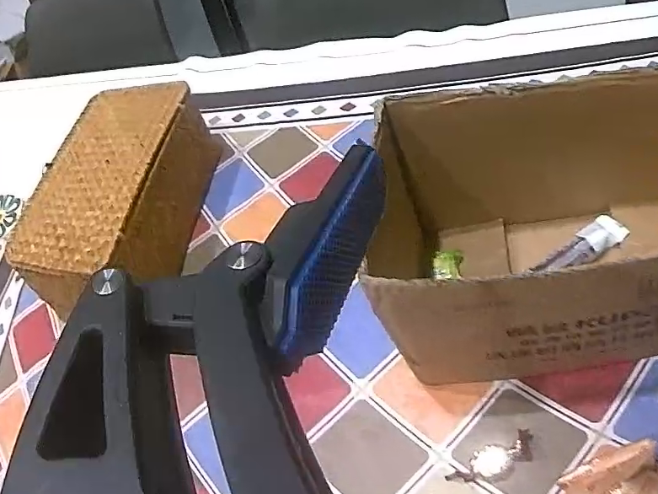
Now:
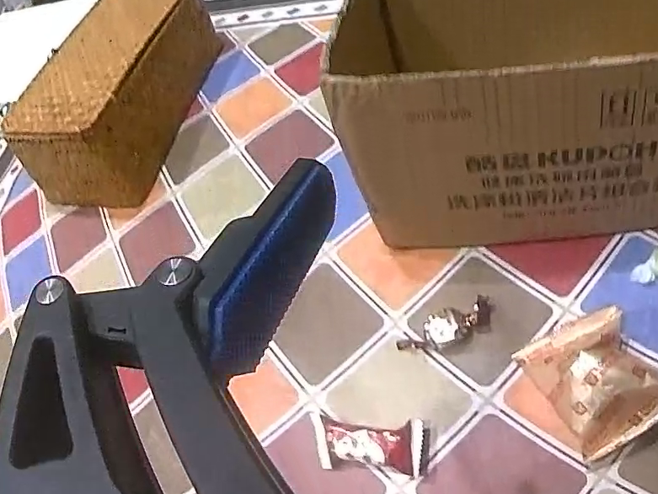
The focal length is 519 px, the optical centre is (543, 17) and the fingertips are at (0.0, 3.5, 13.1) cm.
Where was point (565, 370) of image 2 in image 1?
out of view
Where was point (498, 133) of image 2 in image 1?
[539, 312]
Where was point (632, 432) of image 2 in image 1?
out of view
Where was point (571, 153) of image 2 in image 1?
[607, 317]
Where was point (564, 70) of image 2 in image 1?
[605, 265]
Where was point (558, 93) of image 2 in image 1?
[598, 282]
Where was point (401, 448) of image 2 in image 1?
out of view
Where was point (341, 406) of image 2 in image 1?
out of view
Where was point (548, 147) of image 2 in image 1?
[586, 316]
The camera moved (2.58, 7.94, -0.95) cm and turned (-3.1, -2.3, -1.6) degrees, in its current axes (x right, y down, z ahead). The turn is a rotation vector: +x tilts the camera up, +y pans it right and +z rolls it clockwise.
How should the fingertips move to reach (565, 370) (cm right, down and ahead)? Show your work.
In image 1: out of view, so can't triangulate
Depth: about 21.2 cm
Right of the camera: about 1.1 cm
Down from the camera: about 17.3 cm
From the fingertips = (right, down, depth) - fingertips = (1.1, 17.3, 21.2) - (0.0, 3.5, 13.1) = (1.1, 13.8, 8.1) cm
Is that point where the fingertips would close? no
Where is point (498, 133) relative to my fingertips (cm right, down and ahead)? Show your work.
In image 1: (539, 312)
Lens distortion: too large to triangulate
Depth: about 24.7 cm
Right of the camera: about -2.2 cm
Down from the camera: about 5.7 cm
From the fingertips = (right, down, depth) - fingertips = (-2.2, 5.7, 24.7) - (0.0, 3.5, 13.1) = (-2.2, 2.2, 11.6) cm
Is that point where the fingertips would close? no
